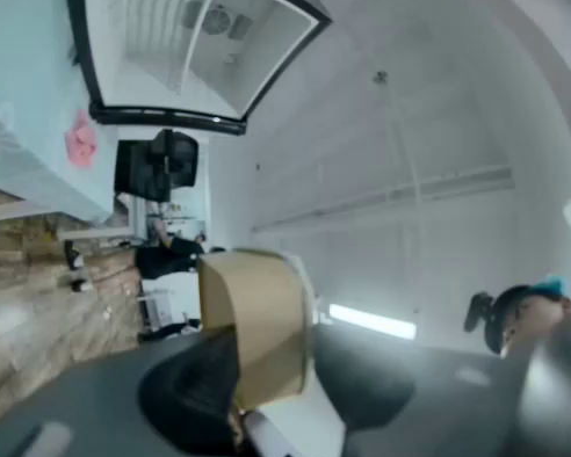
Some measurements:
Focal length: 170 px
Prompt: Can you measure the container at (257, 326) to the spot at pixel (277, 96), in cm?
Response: 479.7 cm

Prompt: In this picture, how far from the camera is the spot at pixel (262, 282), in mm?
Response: 91 mm

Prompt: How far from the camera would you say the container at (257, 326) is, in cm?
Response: 8.1 cm

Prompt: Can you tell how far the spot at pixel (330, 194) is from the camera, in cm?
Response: 298.4 cm

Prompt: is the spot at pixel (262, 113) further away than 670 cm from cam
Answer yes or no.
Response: no

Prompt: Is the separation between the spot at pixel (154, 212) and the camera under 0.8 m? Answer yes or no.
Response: no

